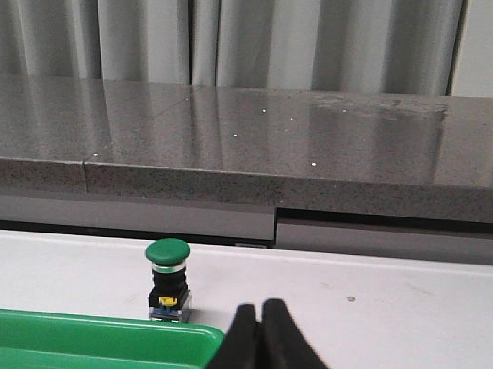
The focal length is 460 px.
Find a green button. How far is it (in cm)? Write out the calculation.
Pixel: (168, 251)
Edges: (145, 252), (189, 252)
Apparent size = 189 - 145 = 44 px
Physical size ≈ 3.7 cm
Depth = focal length × physical size / apparent size = 460 × 3.7 / 44 = 38.7 cm
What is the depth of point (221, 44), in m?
0.963
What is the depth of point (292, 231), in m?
0.558
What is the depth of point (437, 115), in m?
0.833
